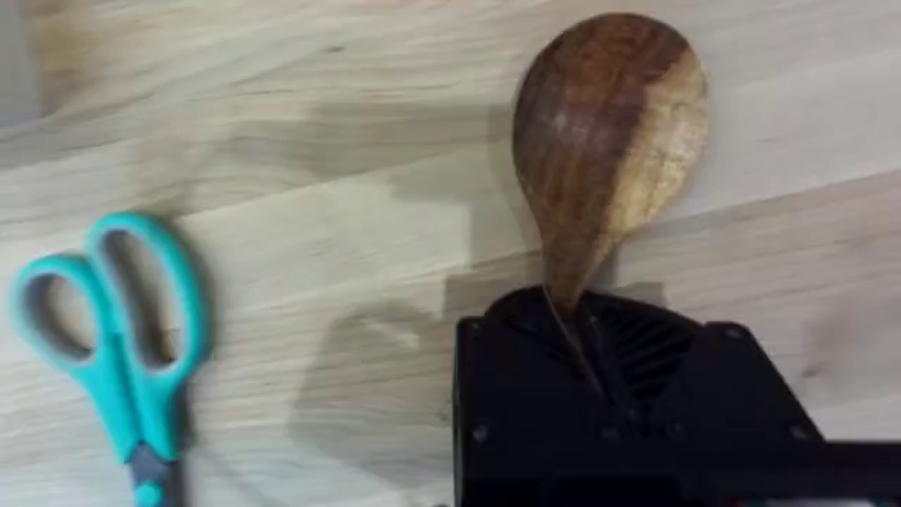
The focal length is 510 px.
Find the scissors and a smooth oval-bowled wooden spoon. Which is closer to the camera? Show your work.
Scissors: pixel (130, 380), depth: about 21.7 cm
Smooth oval-bowled wooden spoon: pixel (611, 103), depth: about 17.2 cm
Compare the depths: 17.2 < 21.7
Answer: smooth oval-bowled wooden spoon
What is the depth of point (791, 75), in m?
0.193
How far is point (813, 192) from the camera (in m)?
0.199
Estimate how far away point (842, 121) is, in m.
0.194
